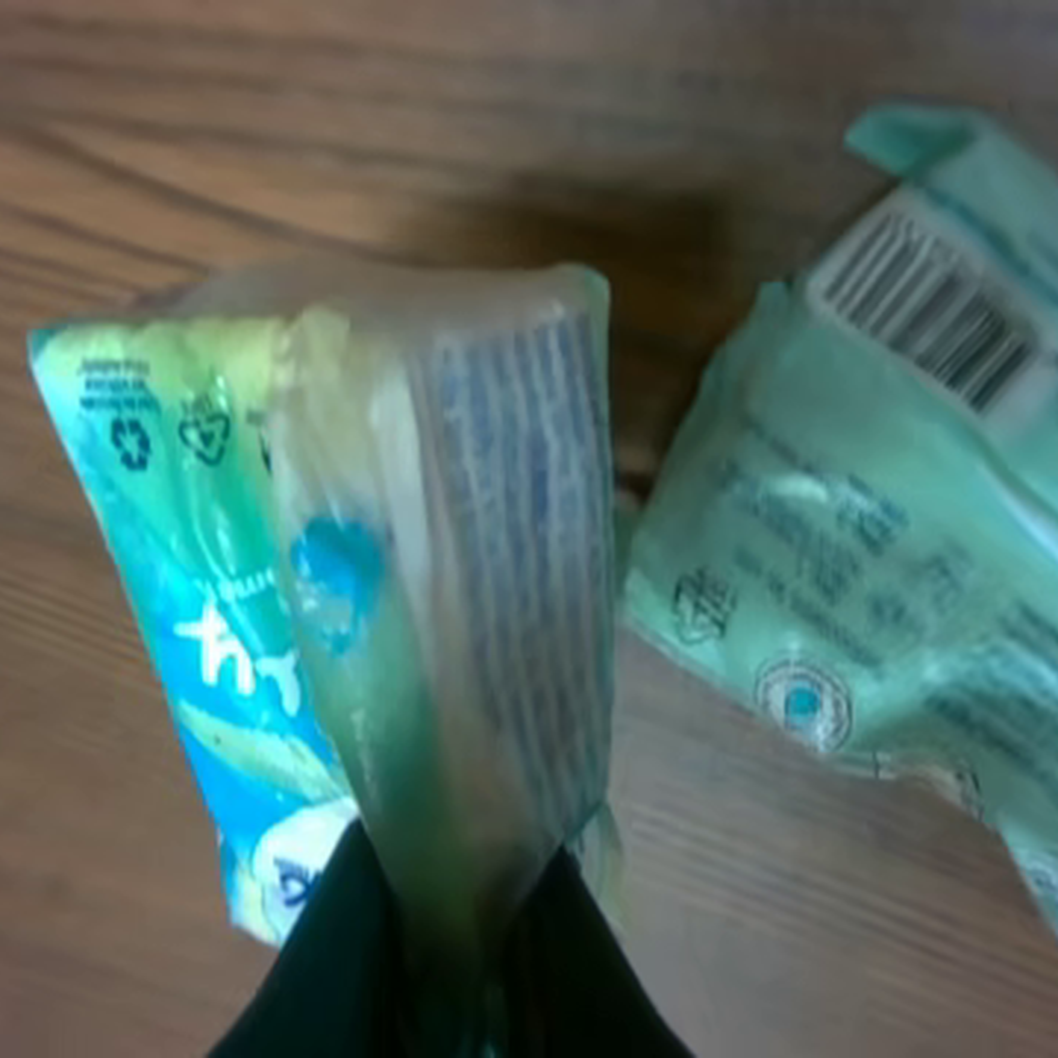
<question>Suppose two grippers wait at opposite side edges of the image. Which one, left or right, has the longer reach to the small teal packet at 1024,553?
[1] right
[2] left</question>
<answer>2</answer>
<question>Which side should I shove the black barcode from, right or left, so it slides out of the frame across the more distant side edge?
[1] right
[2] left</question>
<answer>1</answer>
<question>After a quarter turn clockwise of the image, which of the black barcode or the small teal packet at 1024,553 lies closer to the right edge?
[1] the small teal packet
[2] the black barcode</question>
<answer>2</answer>
